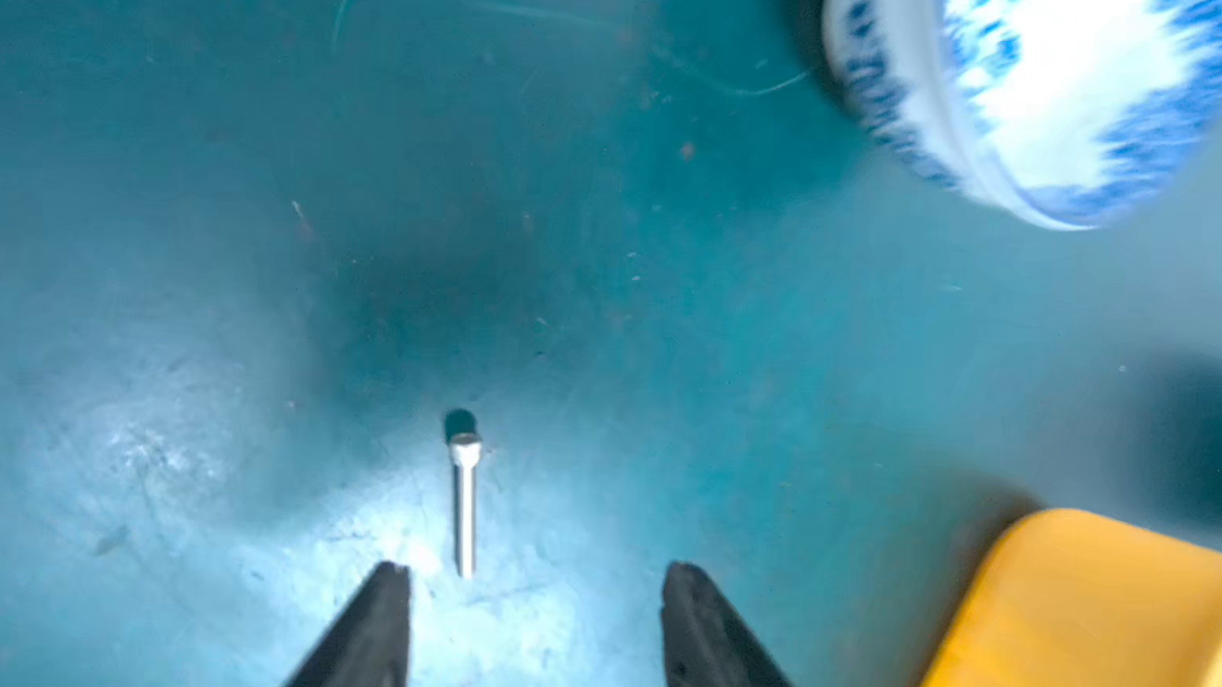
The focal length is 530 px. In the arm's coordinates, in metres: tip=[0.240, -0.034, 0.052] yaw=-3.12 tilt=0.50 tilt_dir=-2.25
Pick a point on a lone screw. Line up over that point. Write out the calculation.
Lone screw: at (465, 505)
Where the gripper would land: (485, 491)
Error right in the image ≈ -0.005 m
Error up in the image ≈ -0.003 m
Image right, in the arm's axes = (cos(yaw), sin(yaw)) = (cos(-3.12), sin(-3.12)) = (-1.000, -0.022)
Image up, in the arm's axes = (-sin(yaw), cos(yaw)) = (0.022, -1.000)
Move = error right · image right + error up · image up = -0.005 · (-1.000, -0.022) + (-0.003) · (0.022, -1.000) = (0.005, 0.003) m
Target = tip + move = (0.240, -0.034) + (0.005, 0.003) = (0.245, -0.031) m
Distance to move = √(0.005² + 0.003²) = 0.006 m
Lined up before moving (within 0.02 m)? 0.006 < 0.02, so yes
